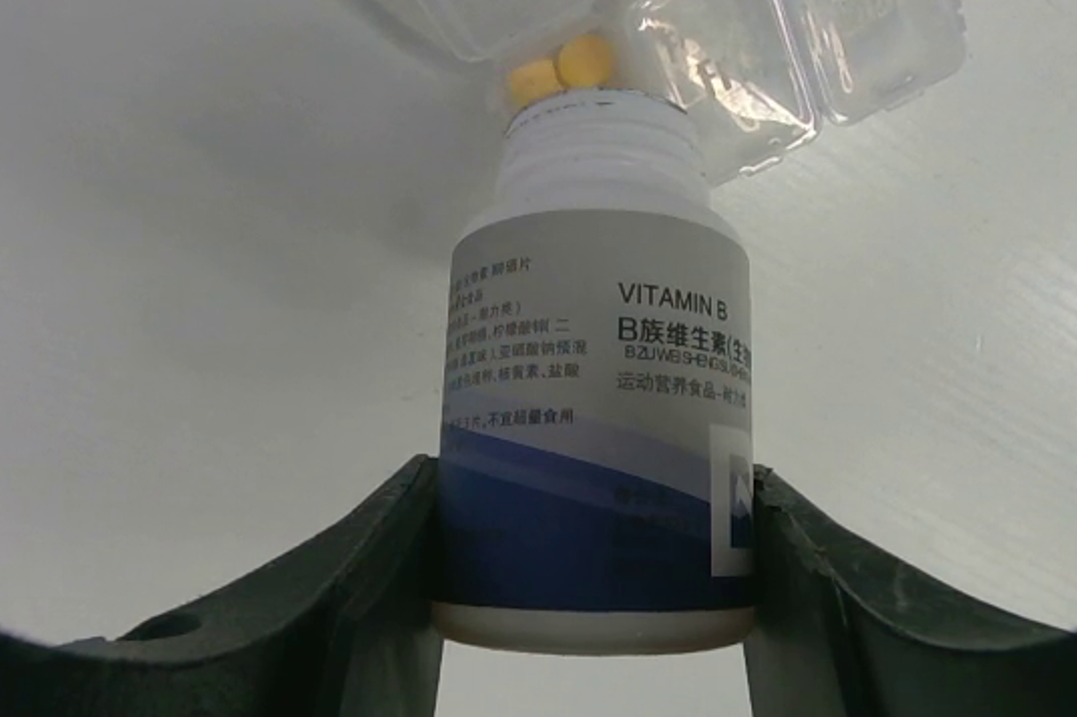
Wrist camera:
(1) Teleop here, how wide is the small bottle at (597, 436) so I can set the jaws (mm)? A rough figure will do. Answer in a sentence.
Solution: The width across the small bottle at (597, 436) works out to 45 millimetres.
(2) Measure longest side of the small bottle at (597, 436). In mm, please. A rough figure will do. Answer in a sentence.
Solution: Based on the photo, the length of the small bottle at (597, 436) is estimated at 82 millimetres.
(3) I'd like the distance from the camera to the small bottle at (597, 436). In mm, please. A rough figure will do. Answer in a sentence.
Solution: Looking through the camera, the small bottle at (597, 436) is about 104 millimetres away.
